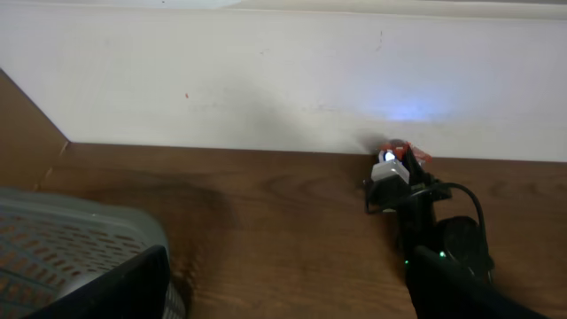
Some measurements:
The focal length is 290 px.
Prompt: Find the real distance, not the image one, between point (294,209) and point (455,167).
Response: 418 millimetres

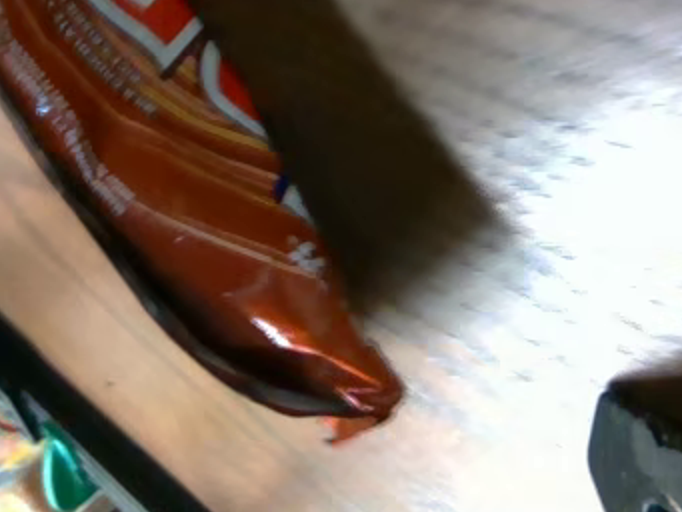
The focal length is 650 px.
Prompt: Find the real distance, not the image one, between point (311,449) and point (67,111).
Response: 119 millimetres

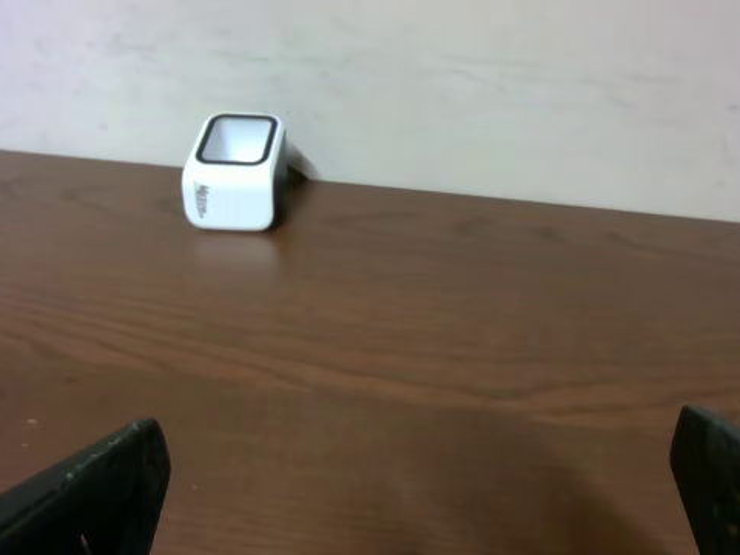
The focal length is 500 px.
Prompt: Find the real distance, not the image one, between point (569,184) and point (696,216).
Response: 158 millimetres

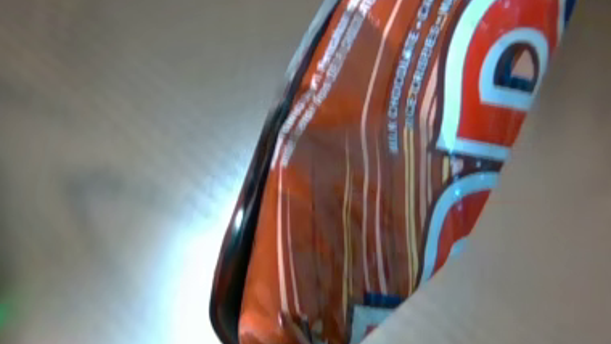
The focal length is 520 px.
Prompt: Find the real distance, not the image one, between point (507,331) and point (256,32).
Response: 172 millimetres

